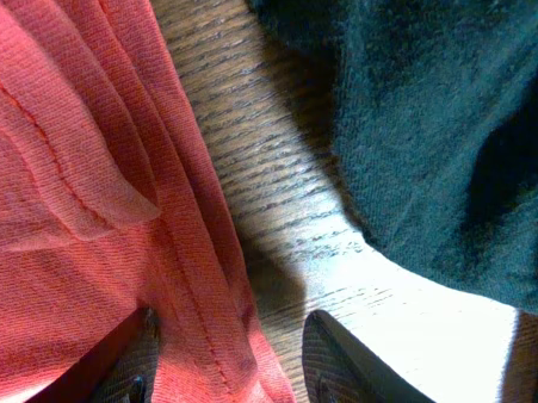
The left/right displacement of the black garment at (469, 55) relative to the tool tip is 1.6 in to the right.
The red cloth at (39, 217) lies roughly 2.0 in from the fingertips.
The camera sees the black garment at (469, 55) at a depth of 2.6 in.
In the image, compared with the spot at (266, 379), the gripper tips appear higher.
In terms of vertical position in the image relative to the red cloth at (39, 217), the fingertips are further down.
